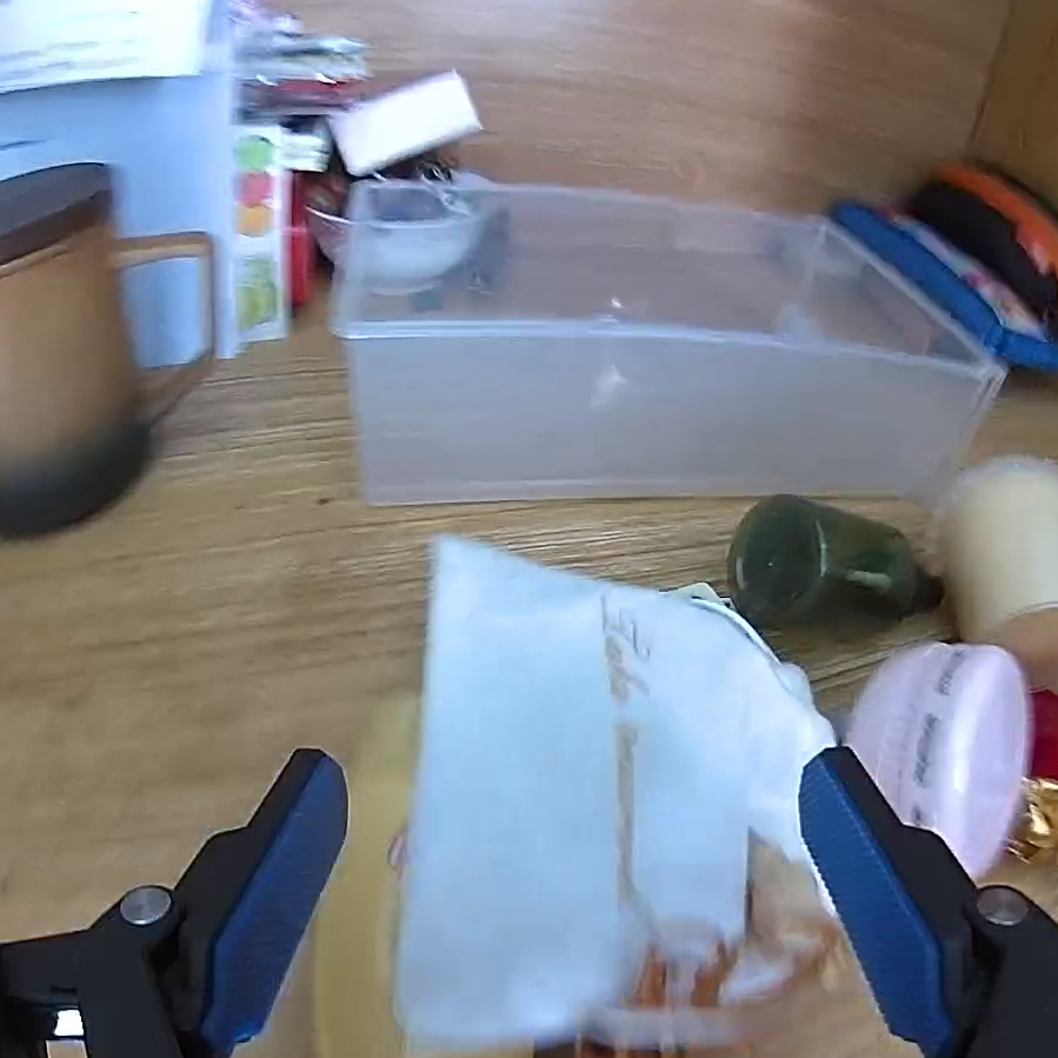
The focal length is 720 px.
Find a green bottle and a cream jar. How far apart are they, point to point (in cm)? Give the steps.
Green bottle: pixel (811, 558), depth ≈ 21.8 cm
Cream jar: pixel (1023, 546), depth ≈ 20.9 cm
Gap in the image plane ≈ 7.6 cm
Depth gap = 21.8 − 20.9 = 0.9 cm
Distance = √(gap in the image plane² + depth gap²) = √(7.6² + 0.9²) = 7.7 cm
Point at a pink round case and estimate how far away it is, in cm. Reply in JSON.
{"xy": [940, 752], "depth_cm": 14.4}
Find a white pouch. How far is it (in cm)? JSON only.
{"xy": [576, 787], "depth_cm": 13.4}
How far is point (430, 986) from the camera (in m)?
0.110
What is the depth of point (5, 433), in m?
0.175
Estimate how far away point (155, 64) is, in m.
0.171
